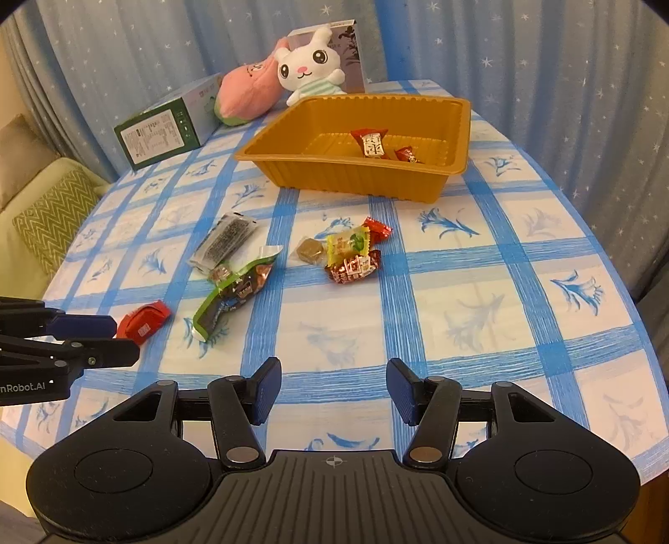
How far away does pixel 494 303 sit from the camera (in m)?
0.24

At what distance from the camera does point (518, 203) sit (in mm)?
307

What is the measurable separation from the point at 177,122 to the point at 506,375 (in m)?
0.70

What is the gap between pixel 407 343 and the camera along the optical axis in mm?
232

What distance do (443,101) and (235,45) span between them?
27.01 inches

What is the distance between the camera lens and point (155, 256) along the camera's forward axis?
367 millimetres

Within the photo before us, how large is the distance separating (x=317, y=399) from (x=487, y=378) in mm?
124

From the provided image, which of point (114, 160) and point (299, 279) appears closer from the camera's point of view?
point (299, 279)

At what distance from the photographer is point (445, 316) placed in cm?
23.9

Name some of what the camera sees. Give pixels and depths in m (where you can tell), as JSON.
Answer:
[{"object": "green box", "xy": [167, 130], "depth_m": 0.541}, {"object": "red packet", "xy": [144, 322], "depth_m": 0.275}, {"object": "green-and-silver pouch", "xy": [234, 293], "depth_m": 0.269}, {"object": "sofa cushion", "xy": [50, 209]}, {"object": "black packet", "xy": [224, 243], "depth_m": 0.322}, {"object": "orange tray", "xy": [347, 180], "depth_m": 0.340}]

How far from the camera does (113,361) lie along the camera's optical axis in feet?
0.52

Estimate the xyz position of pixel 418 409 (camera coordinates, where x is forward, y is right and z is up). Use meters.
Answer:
(0.090, 0.027, -0.037)

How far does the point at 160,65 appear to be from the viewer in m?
0.72

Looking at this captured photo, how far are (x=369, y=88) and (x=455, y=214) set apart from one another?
0.54 meters

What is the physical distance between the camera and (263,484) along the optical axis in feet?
0.16

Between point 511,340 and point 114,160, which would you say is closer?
point 511,340

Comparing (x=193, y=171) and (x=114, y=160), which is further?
(x=114, y=160)

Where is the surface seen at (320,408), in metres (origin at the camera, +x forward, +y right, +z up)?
(0.212, -0.009, -0.084)
